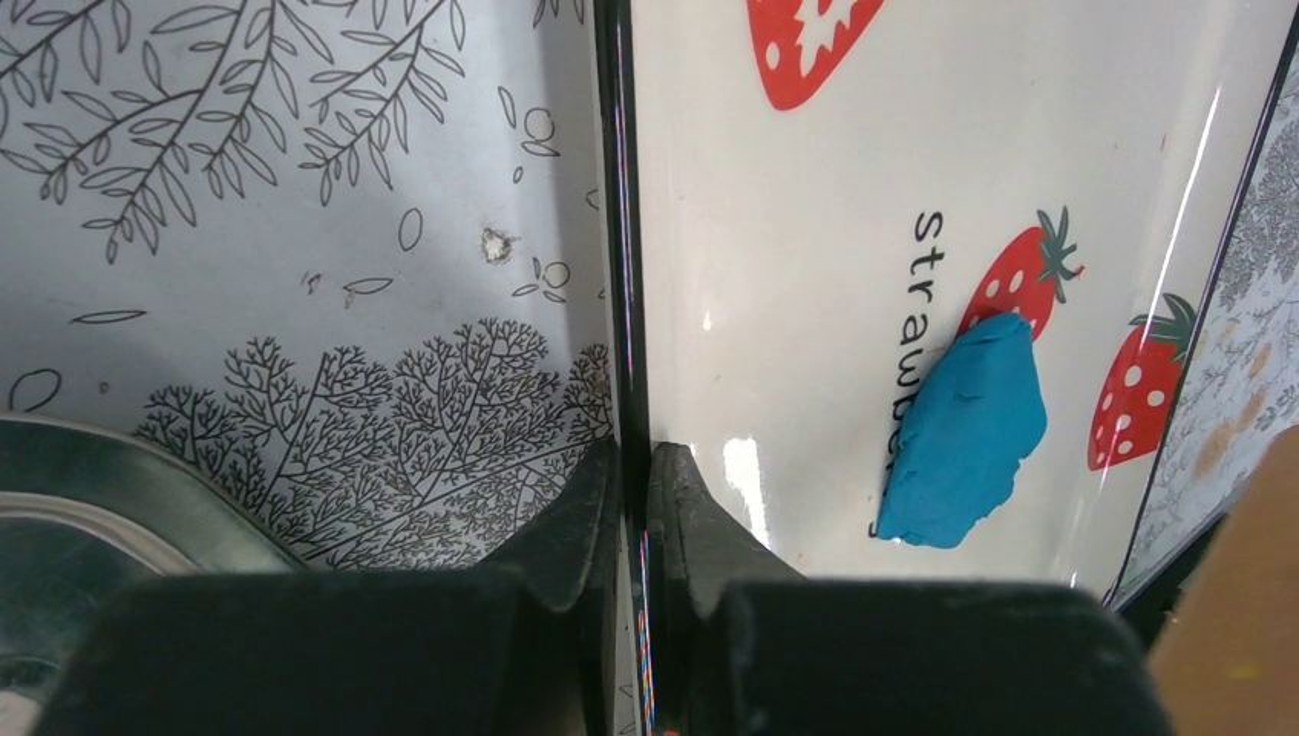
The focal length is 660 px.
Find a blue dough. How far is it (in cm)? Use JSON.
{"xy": [976, 414], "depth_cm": 20.8}
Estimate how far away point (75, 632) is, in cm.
10.9
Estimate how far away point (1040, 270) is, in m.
0.21
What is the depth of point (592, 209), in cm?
13.2
